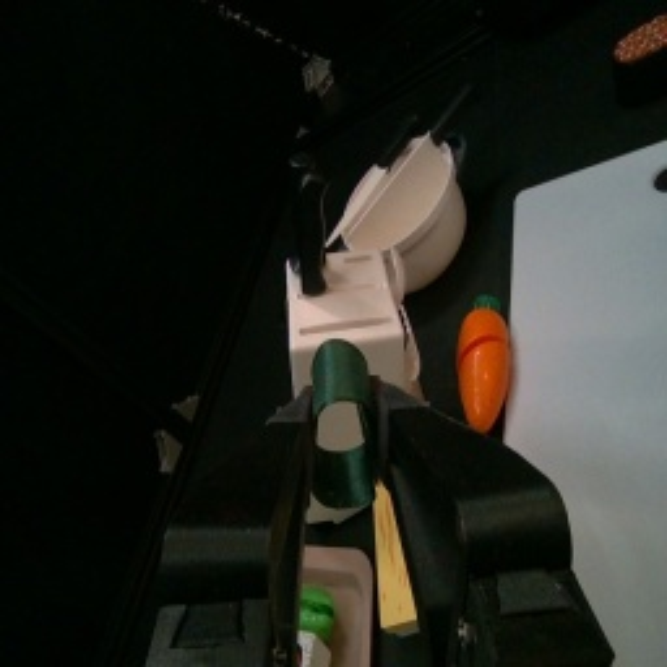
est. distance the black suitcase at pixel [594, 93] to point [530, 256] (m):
Not visible
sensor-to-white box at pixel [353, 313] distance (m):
0.24
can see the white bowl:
Yes
